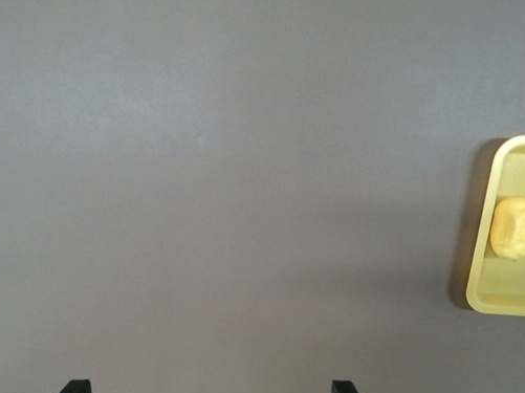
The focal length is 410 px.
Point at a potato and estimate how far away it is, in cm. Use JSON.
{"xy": [515, 227], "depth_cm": 56.2}
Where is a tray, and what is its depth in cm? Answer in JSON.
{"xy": [478, 297], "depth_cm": 61.6}
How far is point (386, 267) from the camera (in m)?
0.626
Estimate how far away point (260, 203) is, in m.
0.615
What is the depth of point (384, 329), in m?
0.649
